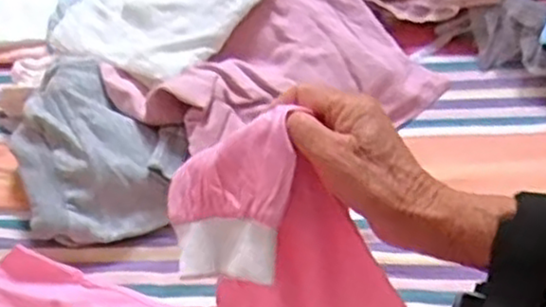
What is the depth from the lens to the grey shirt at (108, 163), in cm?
62.9
